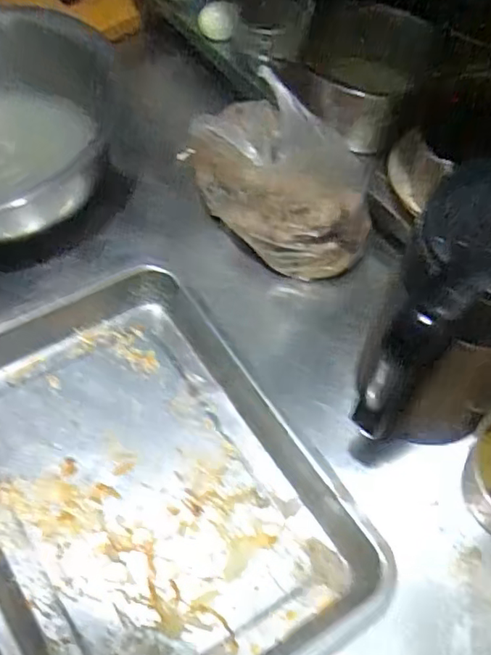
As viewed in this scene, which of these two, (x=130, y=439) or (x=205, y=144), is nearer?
(x=130, y=439)

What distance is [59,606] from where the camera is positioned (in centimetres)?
42.9

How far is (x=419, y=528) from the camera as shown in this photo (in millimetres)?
535

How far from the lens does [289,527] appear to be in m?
0.50

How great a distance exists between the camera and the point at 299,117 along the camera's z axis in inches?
24.95

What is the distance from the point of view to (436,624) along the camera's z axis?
0.49 meters

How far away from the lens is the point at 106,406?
1.775 feet

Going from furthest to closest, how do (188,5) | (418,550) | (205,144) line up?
1. (188,5)
2. (205,144)
3. (418,550)

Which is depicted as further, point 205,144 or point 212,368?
point 205,144

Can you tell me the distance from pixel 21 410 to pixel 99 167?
1.320 ft

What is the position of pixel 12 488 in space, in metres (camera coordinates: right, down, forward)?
(-0.204, 0.142, 0.478)

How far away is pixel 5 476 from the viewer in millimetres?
484

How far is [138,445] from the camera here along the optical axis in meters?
0.52

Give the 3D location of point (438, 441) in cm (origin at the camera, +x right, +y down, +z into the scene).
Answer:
(19.2, 11.6, 57.0)

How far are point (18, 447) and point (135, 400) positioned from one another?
11.6 cm

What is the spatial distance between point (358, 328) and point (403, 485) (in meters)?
0.19

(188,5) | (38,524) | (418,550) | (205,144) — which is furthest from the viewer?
(188,5)

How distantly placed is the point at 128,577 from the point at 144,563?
1.8 centimetres

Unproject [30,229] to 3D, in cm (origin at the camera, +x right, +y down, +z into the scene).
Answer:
(-26.6, -11.6, 71.7)

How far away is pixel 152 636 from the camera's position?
42.7 centimetres

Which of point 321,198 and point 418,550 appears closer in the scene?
point 418,550

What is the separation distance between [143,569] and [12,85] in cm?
69.7

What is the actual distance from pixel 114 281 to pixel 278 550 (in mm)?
317
